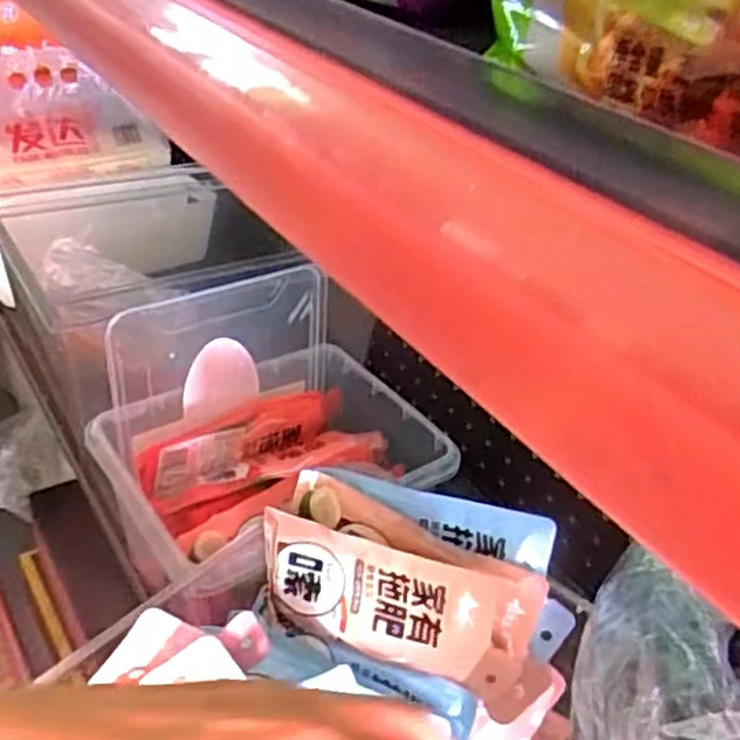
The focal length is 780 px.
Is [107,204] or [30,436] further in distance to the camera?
[30,436]

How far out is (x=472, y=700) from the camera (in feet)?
1.235

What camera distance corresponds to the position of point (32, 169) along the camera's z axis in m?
0.876

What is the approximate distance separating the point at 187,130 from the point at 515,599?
0.877 feet

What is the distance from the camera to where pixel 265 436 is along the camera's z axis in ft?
1.792

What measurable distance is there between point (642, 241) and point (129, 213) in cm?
67.5

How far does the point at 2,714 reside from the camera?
19.8cm

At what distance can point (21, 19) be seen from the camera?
105.7cm

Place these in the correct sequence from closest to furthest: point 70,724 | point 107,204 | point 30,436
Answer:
point 70,724 → point 107,204 → point 30,436

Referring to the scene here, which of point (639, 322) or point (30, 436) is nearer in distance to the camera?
point (639, 322)

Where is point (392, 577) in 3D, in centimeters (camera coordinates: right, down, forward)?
(1.1, 9.9, 37.2)

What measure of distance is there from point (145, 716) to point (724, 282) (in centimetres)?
18.3

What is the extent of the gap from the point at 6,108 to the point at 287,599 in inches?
29.26

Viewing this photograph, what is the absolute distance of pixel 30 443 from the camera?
39.86 inches

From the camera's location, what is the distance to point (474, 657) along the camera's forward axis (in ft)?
1.215

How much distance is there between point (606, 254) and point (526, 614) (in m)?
0.300

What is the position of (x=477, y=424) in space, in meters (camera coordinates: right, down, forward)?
(0.094, 0.047, 0.681)

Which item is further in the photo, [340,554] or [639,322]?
[340,554]

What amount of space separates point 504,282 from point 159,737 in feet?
0.502

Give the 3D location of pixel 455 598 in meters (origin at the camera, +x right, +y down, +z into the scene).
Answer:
(0.040, 0.106, 0.362)

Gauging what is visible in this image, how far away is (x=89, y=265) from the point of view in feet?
2.178

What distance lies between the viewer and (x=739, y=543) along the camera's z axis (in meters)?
0.100

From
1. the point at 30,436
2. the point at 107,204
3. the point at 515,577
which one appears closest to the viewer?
the point at 515,577
